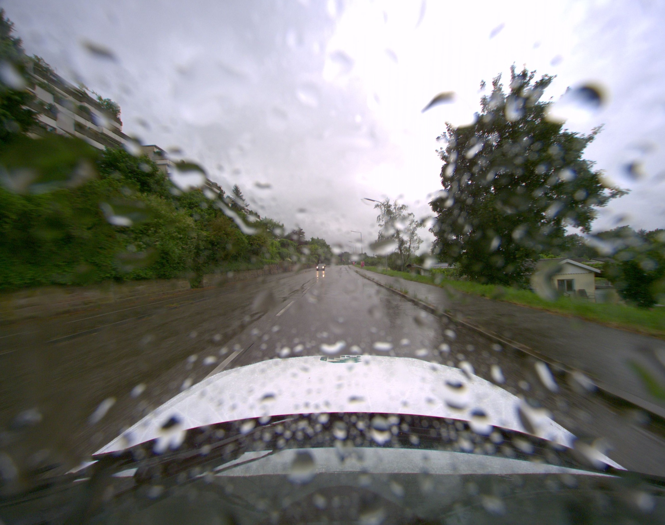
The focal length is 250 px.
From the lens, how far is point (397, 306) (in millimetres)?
8448

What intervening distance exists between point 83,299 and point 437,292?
533 inches

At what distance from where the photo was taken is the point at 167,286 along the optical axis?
13457 millimetres

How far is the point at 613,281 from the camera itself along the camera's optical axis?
40.1 ft

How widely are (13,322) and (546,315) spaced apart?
1395 cm

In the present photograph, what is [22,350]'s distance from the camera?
15.9 ft

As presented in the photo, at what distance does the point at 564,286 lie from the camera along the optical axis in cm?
1802

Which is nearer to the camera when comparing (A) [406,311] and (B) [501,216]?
(A) [406,311]

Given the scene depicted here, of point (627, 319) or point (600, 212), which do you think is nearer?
point (627, 319)

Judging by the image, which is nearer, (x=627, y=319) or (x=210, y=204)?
(x=627, y=319)

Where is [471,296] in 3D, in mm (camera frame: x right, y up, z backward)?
(4881, -1277, -9050)

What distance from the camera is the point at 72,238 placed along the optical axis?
9.21 metres

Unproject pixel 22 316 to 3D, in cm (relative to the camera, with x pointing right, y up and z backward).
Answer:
(-908, -158, -719)

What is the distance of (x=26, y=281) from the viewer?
7.19m

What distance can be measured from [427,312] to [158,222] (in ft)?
46.7

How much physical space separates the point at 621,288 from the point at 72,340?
20706 mm

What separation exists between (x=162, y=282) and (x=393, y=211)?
41.5 metres

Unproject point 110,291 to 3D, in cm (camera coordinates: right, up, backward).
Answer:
(-916, -123, -1004)

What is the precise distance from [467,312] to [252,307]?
22.8 ft

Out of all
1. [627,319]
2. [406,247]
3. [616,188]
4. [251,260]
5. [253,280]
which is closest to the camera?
[627,319]

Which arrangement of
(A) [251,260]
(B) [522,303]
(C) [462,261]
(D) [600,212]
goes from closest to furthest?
1. (B) [522,303]
2. (D) [600,212]
3. (C) [462,261]
4. (A) [251,260]

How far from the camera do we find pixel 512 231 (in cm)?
1615

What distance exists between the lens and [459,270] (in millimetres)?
19540
